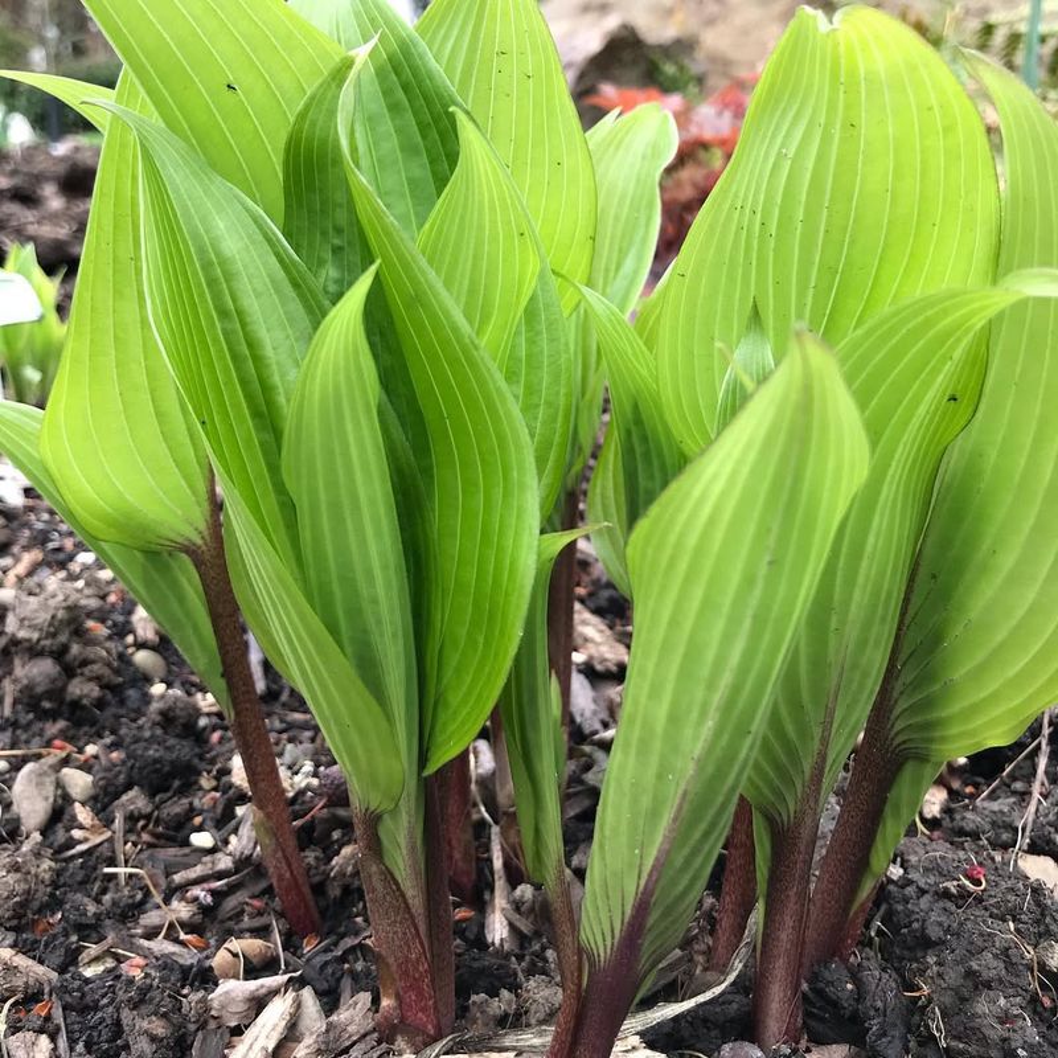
Question: will need to grip the rock located at (35, 795), how wide is it
Answer in a sentence.
Answer: In reality, the rock located at (35, 795) is 14 mm wide.

Question: Longest side of the plant stalk located at (255, 737) — how long? Answer in a sentence.
Answer: The true length of the plant stalk located at (255, 737), not its pixel size, is 119 mm.

Question: What's the z-distance of the plant stalk located at (255, 737) from the camera? Answer in a sentence.
Answer: The depth of the plant stalk located at (255, 737) is 414 mm.

Question: Need the bigger of the rock located at (35, 795) and the green leaf located at (714, 647). Answer in a sentence.
Answer: Comparing the rock located at (35, 795) and the green leaf located at (714, 647), the one that measures more along its longest axis is the green leaf.

